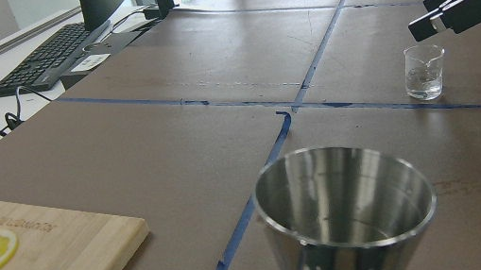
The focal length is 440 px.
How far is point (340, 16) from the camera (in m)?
0.877
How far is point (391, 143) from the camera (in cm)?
49.6
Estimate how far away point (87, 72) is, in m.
0.870
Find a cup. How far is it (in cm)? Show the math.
Position in the image: (422, 58)
Opposite edges: (405, 72), (441, 72)
Apparent size = 441 - 405 = 36 px
Physical size ≈ 4.4 cm
Distance from the camera = focal length * physical size / apparent size = 440 * 4.4 / 36 = 53.8 cm
